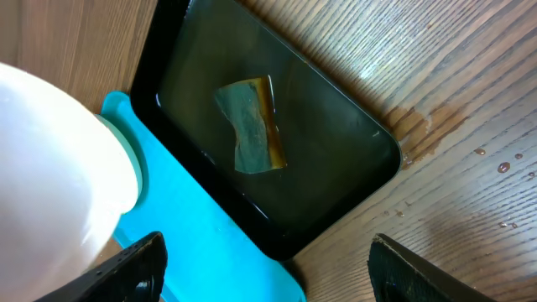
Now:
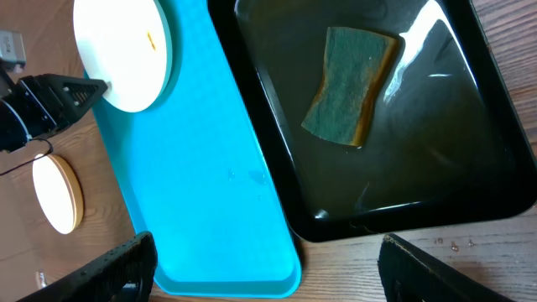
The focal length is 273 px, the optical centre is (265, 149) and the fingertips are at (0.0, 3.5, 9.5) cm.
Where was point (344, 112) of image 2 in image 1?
[256, 146]
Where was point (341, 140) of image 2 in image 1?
[263, 168]
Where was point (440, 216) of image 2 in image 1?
[363, 193]
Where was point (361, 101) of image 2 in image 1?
[264, 132]
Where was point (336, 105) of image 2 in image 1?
[246, 144]
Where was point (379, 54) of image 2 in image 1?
[254, 94]
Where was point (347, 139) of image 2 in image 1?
[268, 166]
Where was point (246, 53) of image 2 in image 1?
[179, 133]
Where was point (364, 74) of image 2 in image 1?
[253, 113]
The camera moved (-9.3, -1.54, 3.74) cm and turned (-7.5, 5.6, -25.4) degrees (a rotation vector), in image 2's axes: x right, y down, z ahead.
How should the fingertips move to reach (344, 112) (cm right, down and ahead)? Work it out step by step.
Match in image 1: (256, 146)
Lens distortion: small
Without the rotation = (256, 146) rotated by (7.5, -5.6, 25.4) degrees = (240, 101)
Disparity in x = 240 - 344 = -104 px
Pixels from centre = 240 - 265 = -25 px
Depth = (focal length * move right - pixels from centre * move ahead) / disparity = (273 * (-9.3) - (-25) * 3.74) / (-104) = (-2538.9 - (-93.5)) / (-104) = -2445.4 / (-104) = 23.5 cm
Right of the camera = (x - centre x) * depth / focal length = (344 - 265) * 23.5 / 273 = 6.8 cm
Down from the camera = (y - centre y) * depth / focal length = (112 - 149) * 23.5 / 273 = -3.2 cm
From the fingertips = (right, down, depth) - fingertips = (6.8, -3.2, 23.5) - (0.0, 3.5, 9.5) = (6.8, -6.7, 14.0) cm
Between the fingers? no
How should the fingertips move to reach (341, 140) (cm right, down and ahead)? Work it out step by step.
Match in image 1: (263, 168)
Lens distortion: small
Without the rotation = (263, 168) rotated by (7.5, -5.6, 25.4) degrees = (237, 125)
Disparity in x = 237 - 341 = -104 px
Pixels from centre = 237 - 265 = -28 px
Depth = (focal length * move right - pixels from centre * move ahead) / disparity = (273 * (-9.3) - (-28) * 3.74) / (-104) = (-2538.9 - (-104.72)) / (-104) = -2434.18 / (-104) = 23.4 cm
Right of the camera = (x - centre x) * depth / focal length = (341 - 265) * 23.4 / 273 = 6.5 cm
Down from the camera = (y - centre y) * depth / focal length = (140 - 149) * 23.4 / 273 = -0.8 cm
From the fingertips = (right, down, depth) - fingertips = (6.5, -0.8, 23.4) - (0.0, 3.5, 9.5) = (6.5, -4.3, 13.9) cm
Between the fingers? no
